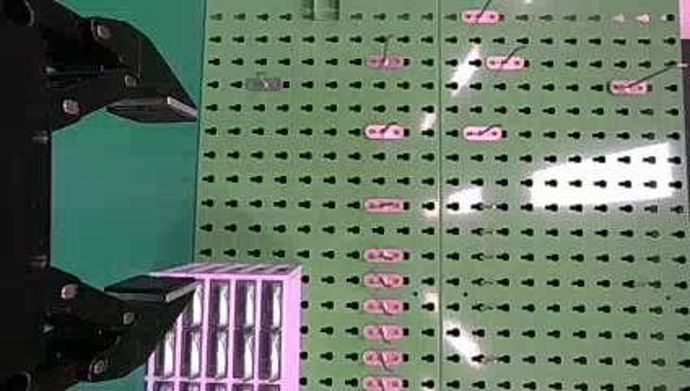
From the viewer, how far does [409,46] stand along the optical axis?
728 millimetres

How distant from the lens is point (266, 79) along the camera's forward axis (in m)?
0.724

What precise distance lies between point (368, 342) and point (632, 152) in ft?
2.145

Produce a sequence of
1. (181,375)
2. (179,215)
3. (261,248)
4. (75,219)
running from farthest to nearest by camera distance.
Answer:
(261,248) > (179,215) > (181,375) > (75,219)

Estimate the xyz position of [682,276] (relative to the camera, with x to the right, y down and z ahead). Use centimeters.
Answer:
(66.5, 15.3, 68.5)

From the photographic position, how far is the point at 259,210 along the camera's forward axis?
709 mm

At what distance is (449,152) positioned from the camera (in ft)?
2.328

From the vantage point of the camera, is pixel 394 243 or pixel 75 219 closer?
pixel 75 219

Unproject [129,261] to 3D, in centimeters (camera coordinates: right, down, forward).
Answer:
(-31.1, 9.2, 50.6)

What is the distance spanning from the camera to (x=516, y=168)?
2.314ft

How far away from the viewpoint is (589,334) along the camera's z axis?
0.680 m

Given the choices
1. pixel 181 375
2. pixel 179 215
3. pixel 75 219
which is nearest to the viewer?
pixel 75 219

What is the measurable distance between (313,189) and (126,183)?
1.073 feet

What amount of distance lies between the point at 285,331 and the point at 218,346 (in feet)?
0.344

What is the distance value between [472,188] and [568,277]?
25.8 cm

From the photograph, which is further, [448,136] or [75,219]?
[448,136]

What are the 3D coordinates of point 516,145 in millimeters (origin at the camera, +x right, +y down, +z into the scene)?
(350, -106, 709)

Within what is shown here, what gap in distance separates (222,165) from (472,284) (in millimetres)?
566

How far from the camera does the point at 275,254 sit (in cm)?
71.1

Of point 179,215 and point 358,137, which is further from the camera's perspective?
point 358,137

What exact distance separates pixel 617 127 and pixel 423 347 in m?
0.592

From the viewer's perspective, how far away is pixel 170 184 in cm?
61.5

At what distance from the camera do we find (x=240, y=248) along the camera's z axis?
27.71 inches
